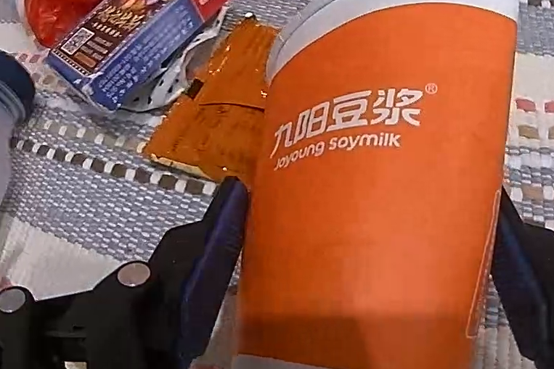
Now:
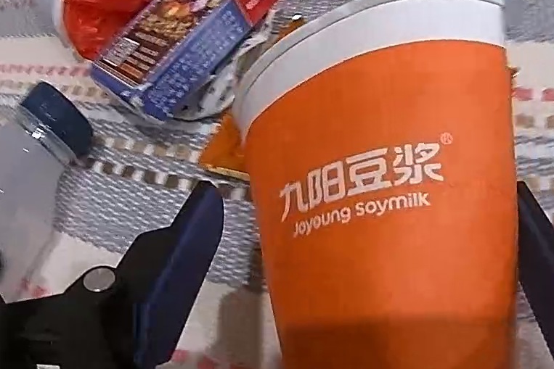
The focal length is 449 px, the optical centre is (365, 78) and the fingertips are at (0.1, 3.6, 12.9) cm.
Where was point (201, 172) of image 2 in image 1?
[146, 162]
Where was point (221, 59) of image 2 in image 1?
[172, 52]
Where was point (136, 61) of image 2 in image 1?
[90, 51]
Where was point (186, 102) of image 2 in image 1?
[138, 93]
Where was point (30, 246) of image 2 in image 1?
out of view
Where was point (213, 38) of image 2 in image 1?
[165, 32]
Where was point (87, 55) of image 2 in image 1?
[46, 43]
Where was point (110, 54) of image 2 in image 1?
[66, 43]
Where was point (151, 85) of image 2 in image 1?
[102, 74]
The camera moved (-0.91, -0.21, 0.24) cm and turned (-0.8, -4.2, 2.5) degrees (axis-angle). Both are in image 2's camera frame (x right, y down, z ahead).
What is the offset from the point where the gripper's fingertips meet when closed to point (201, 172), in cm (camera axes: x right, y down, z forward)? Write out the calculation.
Same point in image 1: (146, 162)
Lens distortion: too large to triangulate
Depth by eye ≈ 16.9 cm
Right of the camera ≈ -6.6 cm
Down from the camera ≈ 3.8 cm
From the fingertips = (right, down, depth) − fingertips = (-6.6, 3.8, 16.9) − (0.1, 3.6, 12.9) = (-6.7, 0.2, 4.0) cm
Is that point where the fingertips would close? no
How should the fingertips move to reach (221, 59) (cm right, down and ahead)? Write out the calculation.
Same point in image 1: (172, 52)
Lens distortion: too large to triangulate
Depth by eye ≈ 18.0 cm
Right of the camera ≈ -6.0 cm
Down from the camera ≈ -0.8 cm
From the fingertips = (right, down, depth) − fingertips = (-6.0, -0.8, 18.0) − (0.1, 3.6, 12.9) = (-6.1, -4.4, 5.1) cm
Is that point where the fingertips would close? no
